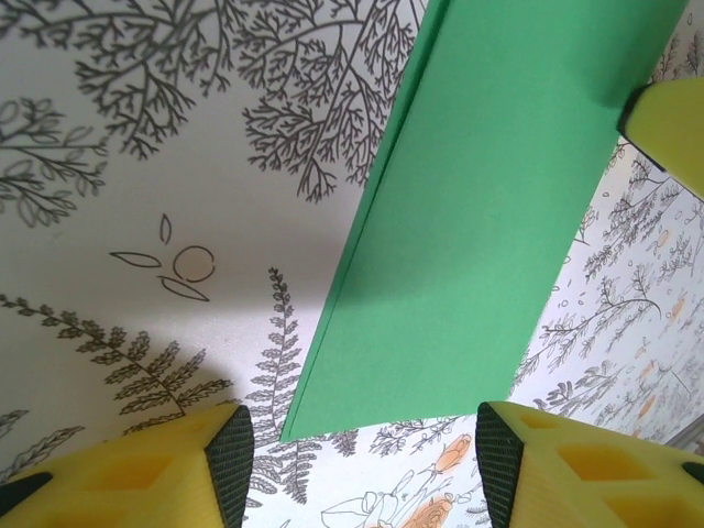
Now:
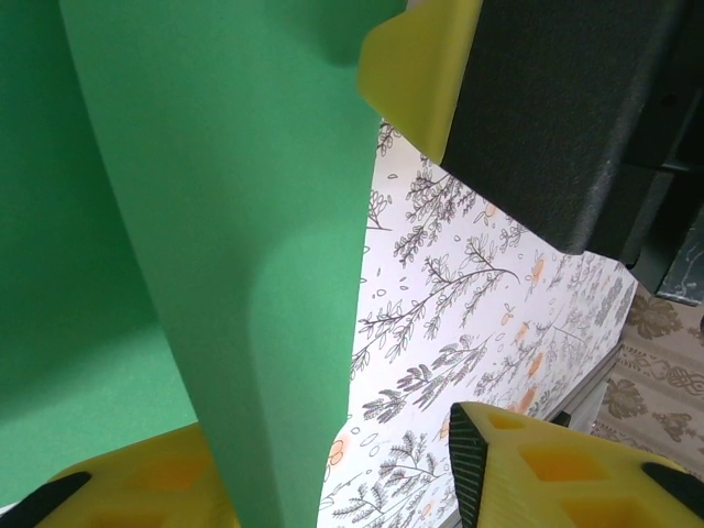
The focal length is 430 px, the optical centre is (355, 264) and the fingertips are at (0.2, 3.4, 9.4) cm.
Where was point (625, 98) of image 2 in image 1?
out of view
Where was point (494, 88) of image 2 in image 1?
out of view
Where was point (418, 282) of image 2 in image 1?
[591, 299]
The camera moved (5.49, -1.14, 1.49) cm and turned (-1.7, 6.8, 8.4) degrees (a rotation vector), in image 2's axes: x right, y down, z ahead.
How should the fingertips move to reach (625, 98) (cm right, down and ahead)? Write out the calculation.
Match in image 1: out of view, so can't triangulate
Depth ≈ 7.6 cm
Right of the camera = (x - centre x) * depth / focal length = (625 - 355) * 7.6 / 430 = 4.8 cm
Down from the camera = (y - centre y) * depth / focal length = (98 - 264) * 7.6 / 430 = -2.9 cm
Offset = (right, down, depth) - fingertips = (4.8, -2.9, 7.6) - (0.2, 3.4, 9.4) = (4.6, -6.3, -1.8) cm
Between the fingers? no
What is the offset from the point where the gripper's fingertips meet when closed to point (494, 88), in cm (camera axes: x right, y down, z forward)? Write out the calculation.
Match in image 1: out of view, so can't triangulate
Depth ≈ 8.3 cm
Right of the camera = (x - centre x) * depth / focal length = (494 - 355) * 8.3 / 430 = 2.7 cm
Down from the camera = (y - centre y) * depth / focal length = (88 - 264) * 8.3 / 430 = -3.4 cm
Offset = (right, down, depth) - fingertips = (2.7, -3.4, 8.3) - (0.2, 3.4, 9.4) = (2.5, -6.8, -1.1) cm
Between the fingers? no
